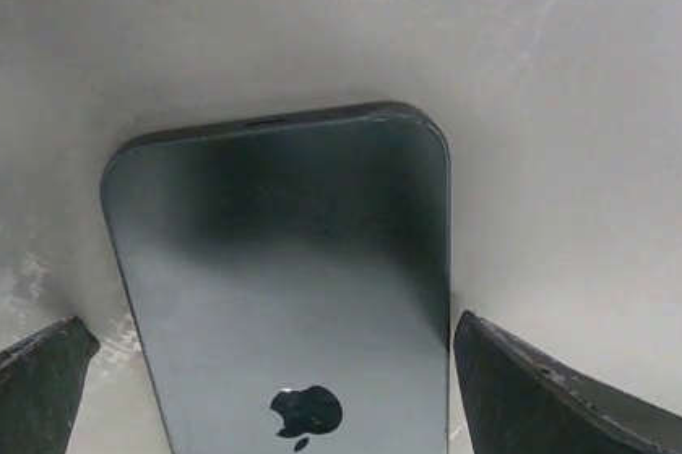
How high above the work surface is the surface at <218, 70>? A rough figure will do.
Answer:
0mm
